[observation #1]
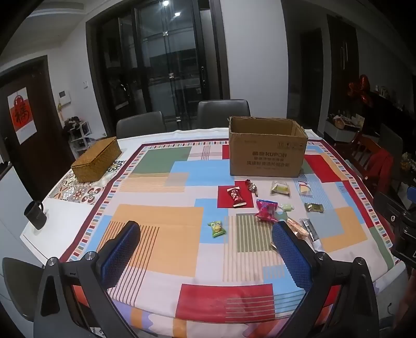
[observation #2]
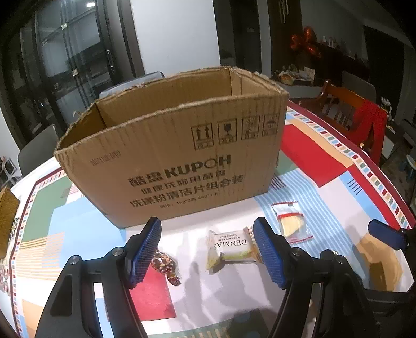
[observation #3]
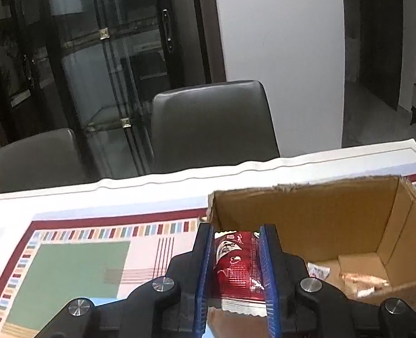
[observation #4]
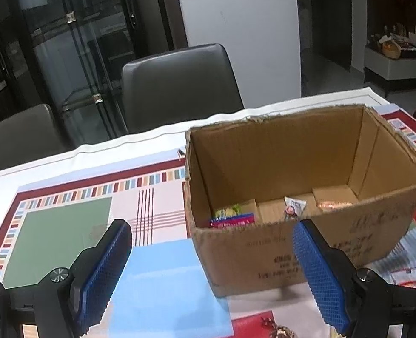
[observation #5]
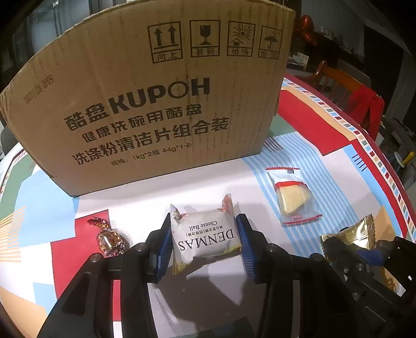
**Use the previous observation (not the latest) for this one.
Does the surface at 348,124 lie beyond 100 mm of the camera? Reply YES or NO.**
YES

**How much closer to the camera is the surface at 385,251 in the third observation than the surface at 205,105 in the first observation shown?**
748 mm

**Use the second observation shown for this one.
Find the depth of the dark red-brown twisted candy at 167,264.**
153 mm

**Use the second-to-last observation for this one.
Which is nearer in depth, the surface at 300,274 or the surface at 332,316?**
the surface at 332,316

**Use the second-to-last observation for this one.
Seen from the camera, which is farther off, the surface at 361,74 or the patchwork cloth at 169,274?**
the surface at 361,74

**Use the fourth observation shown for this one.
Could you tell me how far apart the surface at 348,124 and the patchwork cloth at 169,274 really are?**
307 mm

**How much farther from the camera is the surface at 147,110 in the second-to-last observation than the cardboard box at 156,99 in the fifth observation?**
763 mm

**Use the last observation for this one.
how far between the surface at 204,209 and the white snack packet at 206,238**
44 mm

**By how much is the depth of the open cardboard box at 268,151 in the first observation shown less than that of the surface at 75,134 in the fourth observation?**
1138 mm

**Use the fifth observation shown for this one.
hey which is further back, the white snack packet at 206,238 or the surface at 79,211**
the surface at 79,211

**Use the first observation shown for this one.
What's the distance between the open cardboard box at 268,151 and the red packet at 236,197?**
161 mm

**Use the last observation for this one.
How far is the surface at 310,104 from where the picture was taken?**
257 mm

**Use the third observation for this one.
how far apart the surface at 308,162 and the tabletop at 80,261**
521 mm

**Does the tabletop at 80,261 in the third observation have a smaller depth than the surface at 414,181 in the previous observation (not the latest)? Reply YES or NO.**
NO

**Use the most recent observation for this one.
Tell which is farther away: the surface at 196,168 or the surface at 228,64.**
the surface at 196,168

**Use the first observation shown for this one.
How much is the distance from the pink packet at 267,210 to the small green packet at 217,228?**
123 mm

